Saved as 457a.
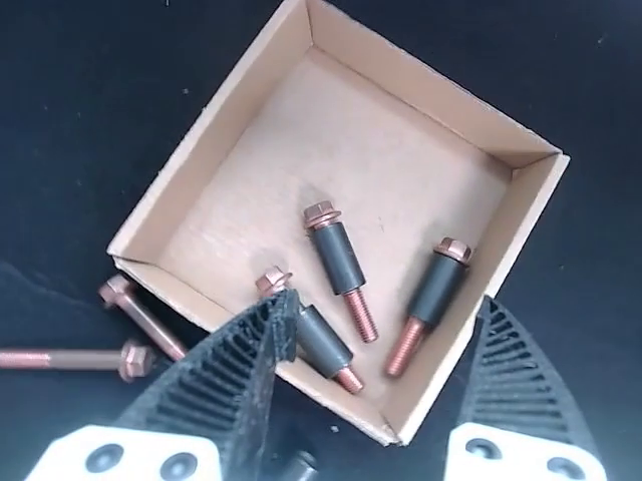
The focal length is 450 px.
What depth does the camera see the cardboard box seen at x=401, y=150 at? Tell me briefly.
I'd say 241 millimetres.
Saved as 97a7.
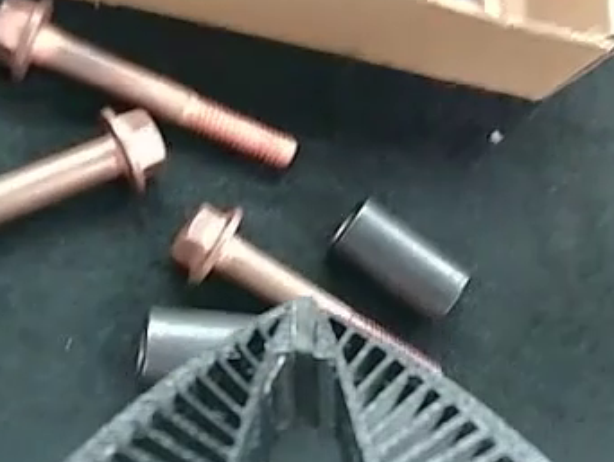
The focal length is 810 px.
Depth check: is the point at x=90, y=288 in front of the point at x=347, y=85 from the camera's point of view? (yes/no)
Yes
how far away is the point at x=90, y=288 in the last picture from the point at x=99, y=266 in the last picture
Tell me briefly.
5 millimetres or so.
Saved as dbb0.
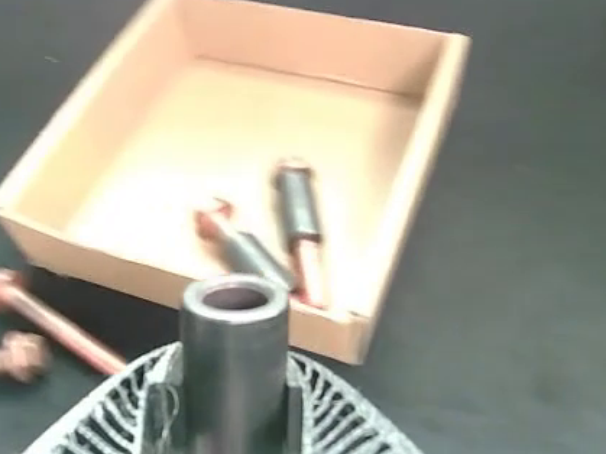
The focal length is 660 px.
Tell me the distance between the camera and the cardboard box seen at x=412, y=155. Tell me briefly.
That's 270 millimetres.
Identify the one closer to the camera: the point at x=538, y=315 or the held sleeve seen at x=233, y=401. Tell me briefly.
The held sleeve seen at x=233, y=401 is closer.
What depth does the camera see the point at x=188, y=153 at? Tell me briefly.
Roughly 322 millimetres from the viewpoint.
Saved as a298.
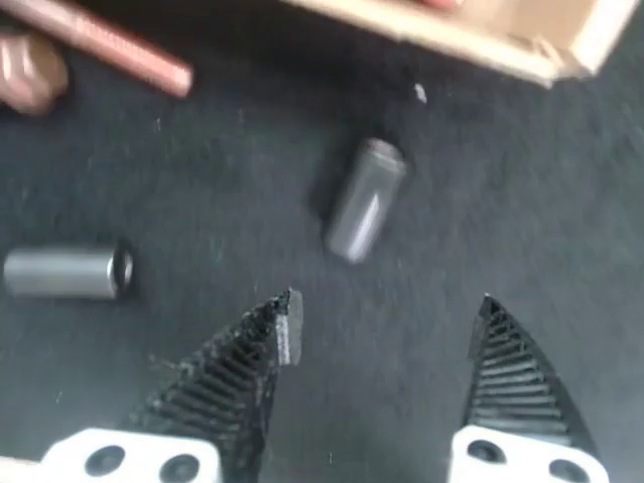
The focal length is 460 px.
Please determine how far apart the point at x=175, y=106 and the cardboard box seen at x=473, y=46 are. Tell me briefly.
Roughly 93 millimetres.
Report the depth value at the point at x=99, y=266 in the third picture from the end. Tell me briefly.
It's roughly 187 millimetres from the lens.
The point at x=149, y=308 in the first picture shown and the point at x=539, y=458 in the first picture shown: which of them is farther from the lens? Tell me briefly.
Probably the point at x=149, y=308 in the first picture shown.
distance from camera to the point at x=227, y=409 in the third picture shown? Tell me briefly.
I'd say 113 millimetres.
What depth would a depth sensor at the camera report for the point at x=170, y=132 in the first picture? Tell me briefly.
That's 244 millimetres.
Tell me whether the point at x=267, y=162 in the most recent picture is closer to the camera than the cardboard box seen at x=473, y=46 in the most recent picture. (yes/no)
No
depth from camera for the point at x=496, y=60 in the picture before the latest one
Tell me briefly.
Depth: 359 millimetres.
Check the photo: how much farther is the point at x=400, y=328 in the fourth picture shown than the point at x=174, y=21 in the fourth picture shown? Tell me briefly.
49 millimetres, approximately.
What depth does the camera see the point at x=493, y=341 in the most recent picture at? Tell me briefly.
The depth is 106 millimetres.
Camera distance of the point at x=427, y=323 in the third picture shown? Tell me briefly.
Somewhere near 270 millimetres.
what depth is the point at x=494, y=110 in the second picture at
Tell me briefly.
It's 234 millimetres away.
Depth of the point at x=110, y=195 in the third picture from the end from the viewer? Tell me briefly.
It's about 192 millimetres away.
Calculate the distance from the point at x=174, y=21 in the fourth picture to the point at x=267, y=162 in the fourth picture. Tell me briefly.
Close to 49 millimetres.
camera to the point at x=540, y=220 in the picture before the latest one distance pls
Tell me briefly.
297 millimetres from the camera.
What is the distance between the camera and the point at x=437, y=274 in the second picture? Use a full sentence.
The point at x=437, y=274 in the second picture sits about 194 millimetres away.
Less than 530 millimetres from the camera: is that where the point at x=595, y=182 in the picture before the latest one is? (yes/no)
Yes
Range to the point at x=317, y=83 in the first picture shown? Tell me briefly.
Close to 243 millimetres.
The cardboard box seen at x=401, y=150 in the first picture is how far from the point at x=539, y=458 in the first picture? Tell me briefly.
The distance is about 187 millimetres.
